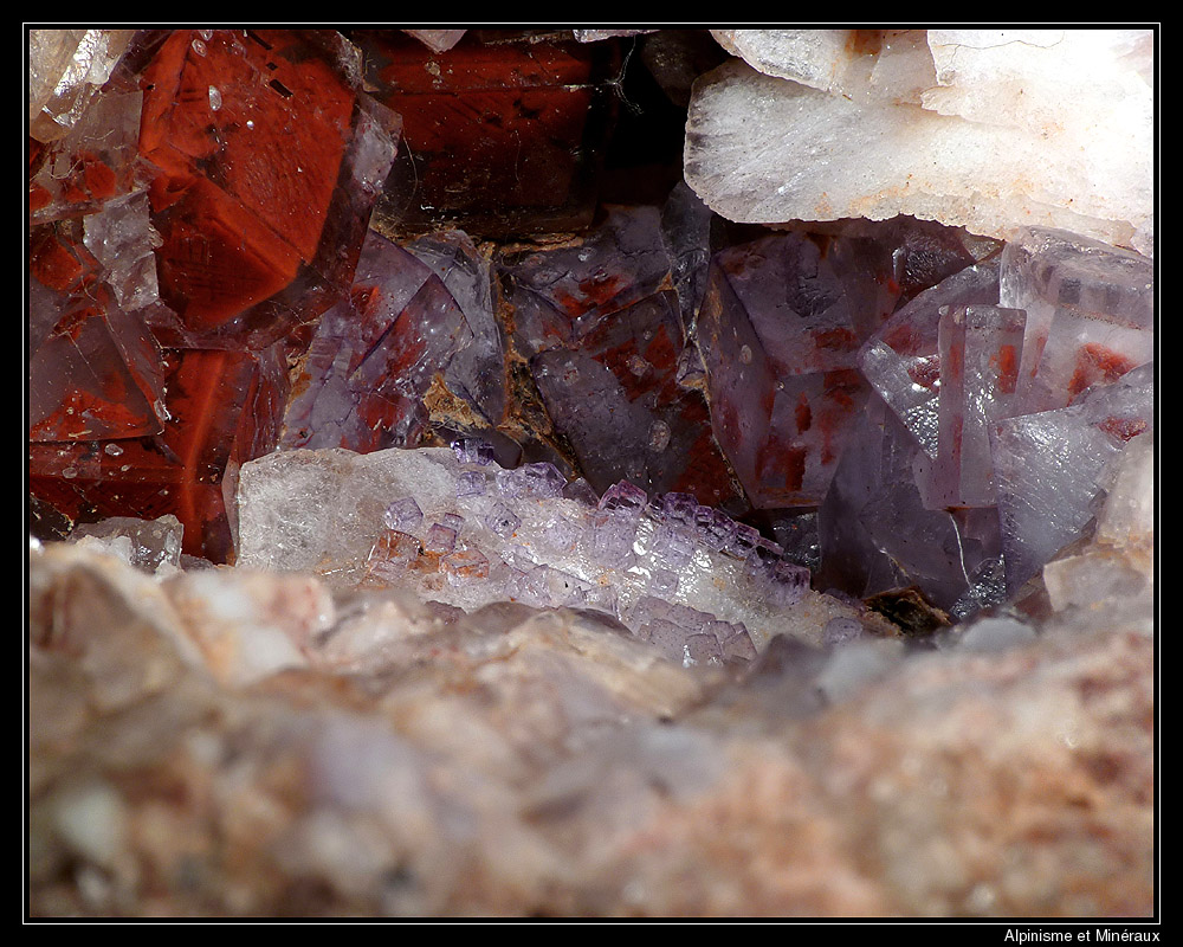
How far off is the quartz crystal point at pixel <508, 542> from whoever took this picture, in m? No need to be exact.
0.04m

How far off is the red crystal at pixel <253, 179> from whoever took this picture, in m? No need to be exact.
0.04m

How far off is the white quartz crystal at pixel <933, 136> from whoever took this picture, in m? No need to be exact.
0.03m

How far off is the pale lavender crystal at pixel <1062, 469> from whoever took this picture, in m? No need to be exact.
0.03m

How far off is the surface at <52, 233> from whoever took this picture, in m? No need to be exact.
0.03m

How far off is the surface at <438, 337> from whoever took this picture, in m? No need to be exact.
0.04m

